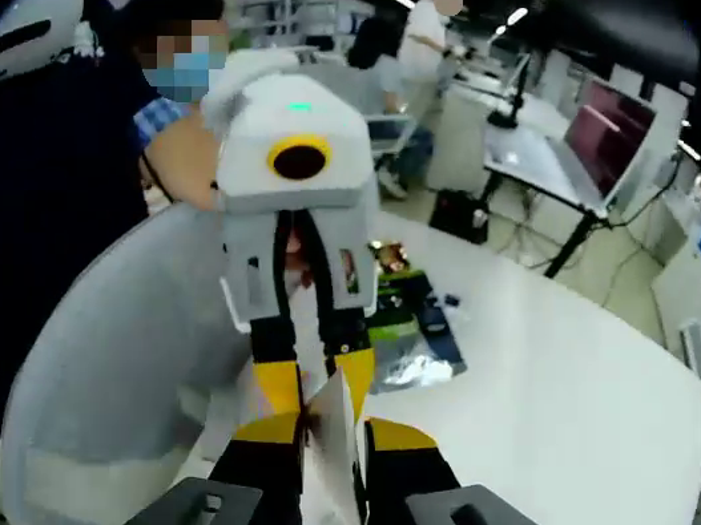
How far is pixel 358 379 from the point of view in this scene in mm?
135

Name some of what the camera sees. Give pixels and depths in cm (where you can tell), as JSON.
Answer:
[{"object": "table", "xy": [561, 408], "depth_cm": 26.0}, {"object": "grey mesh chair", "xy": [97, 395]}, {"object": "dark green sachet", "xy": [409, 334], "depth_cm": 32.3}]

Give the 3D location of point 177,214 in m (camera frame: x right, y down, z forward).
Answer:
(-0.169, -0.051, 0.237)

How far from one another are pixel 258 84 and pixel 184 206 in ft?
0.605

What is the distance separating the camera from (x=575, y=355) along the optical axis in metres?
0.315

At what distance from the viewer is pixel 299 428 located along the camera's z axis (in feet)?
0.304

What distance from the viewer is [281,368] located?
4.91 inches

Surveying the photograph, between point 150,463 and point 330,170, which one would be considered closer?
point 330,170

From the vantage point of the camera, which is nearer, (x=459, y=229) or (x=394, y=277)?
(x=394, y=277)

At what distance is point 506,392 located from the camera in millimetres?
279

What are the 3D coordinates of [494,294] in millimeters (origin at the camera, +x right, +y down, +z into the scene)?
(215, 44, 381)

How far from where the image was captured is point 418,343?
31.4 centimetres

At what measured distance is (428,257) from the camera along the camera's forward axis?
42.1 centimetres

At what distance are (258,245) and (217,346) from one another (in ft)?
0.729

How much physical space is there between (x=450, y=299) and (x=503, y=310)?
0.088 m

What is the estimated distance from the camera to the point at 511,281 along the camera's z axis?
0.402 metres

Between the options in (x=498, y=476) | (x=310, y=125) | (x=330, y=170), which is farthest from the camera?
(x=498, y=476)

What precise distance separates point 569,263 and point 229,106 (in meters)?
2.239
